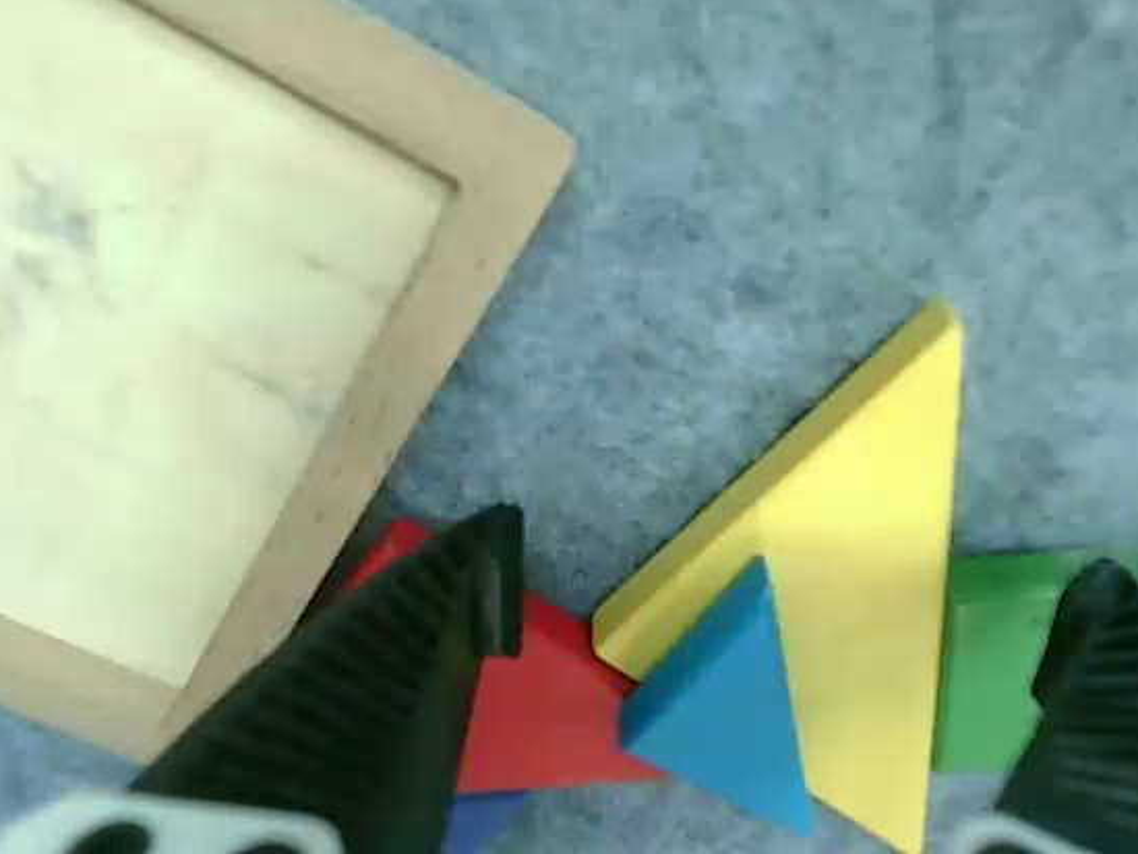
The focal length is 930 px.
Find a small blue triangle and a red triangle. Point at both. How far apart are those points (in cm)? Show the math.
Small blue triangle: at (710, 718), depth ≈ 12.6 cm
Red triangle: at (549, 699), depth ≈ 13.6 cm
Offset in the image plane ≈ 2.2 cm
Depth offset = 13.6 - 12.6 = 1.0 cm
Straight-line distance = √(offset in the image plane² + depth offset²) = √(2.2² + 1.0²) = 2.4 cm
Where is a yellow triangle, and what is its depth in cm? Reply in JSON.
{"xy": [843, 507], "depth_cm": 12.1}
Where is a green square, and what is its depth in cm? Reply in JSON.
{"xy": [1000, 594], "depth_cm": 12.7}
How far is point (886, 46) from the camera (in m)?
0.106
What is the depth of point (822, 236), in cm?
11.5
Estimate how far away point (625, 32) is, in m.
0.106
